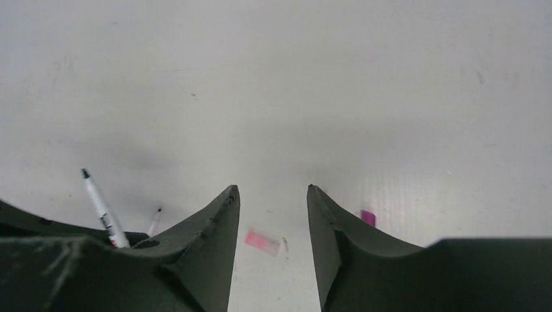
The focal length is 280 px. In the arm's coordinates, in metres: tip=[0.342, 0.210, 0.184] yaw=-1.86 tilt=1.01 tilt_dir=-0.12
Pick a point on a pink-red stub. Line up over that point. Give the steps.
Pink-red stub: pixel (258, 240)
Where the gripper would land: (315, 190)
Gap right in the image ≈ -0.067 m
Gap up in the image ≈ -0.058 m
Image right, in the arm's axes = (cos(yaw), sin(yaw)) = (cos(-1.86), sin(-1.86)) = (-0.285, -0.958)
Image up, in the arm's axes = (-sin(yaw), cos(yaw)) = (0.958, -0.285)
Move = gap right × image right + gap up × image up = -0.067 × (-0.285, -0.958) + (-0.058) × (0.958, -0.285) = (-0.036, 0.081) m
Target = tip + move = (0.342, 0.210) + (-0.036, 0.081) = (0.306, 0.291) m
Distance to move = √((-0.036)² + 0.081²) = 0.089 m
Lined up before the move (within 0.02 m)? 0.089 ≥ 0.02, so no
